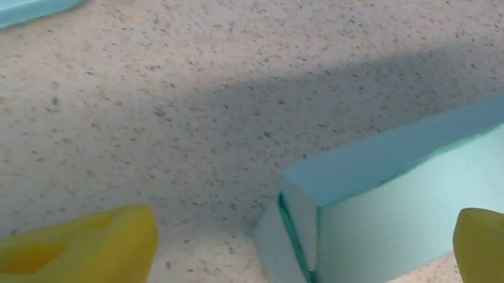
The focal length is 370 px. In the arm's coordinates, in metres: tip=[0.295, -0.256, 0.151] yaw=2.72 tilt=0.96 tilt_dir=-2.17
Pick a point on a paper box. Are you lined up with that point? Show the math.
Paper box: pixel (440, 177)
Where the gripper would land if lowered straight down: (248, 254)
Gap right in the image ≈ 0.067 m
Gap up in the image ≈ 0.026 m
Image right, in the arm's axes = (cos(yaw), sin(yaw)) = (cos(2.72), sin(2.72)) = (-0.912, 0.409)
Image up, in the arm's axes = (-sin(yaw), cos(yaw)) = (-0.409, -0.912)
Move = gap right × image right + gap up × image up = 0.067 × (-0.912, 0.409) + 0.026 × (-0.409, -0.912) = (-0.072, 0.004) m
Goal = tip + move = (0.295, -0.256) + (-0.072, 0.004) = (0.223, -0.252) m
Length of the move = √((-0.072)² + 0.004²) = 0.072 m
Lined up (within 0.02 m)? 0.072 ≥ 0.02, so no
